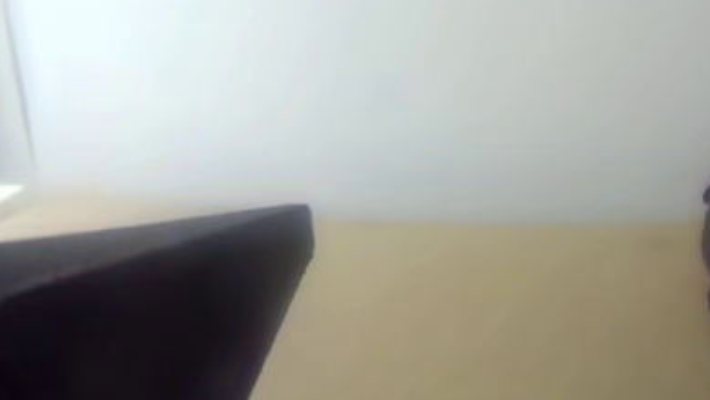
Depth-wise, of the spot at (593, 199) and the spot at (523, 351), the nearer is the spot at (523, 351).
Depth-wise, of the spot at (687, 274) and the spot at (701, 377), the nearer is the spot at (701, 377).
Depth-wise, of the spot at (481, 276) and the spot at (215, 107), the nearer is the spot at (481, 276).
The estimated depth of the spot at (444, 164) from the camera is 74.8cm.
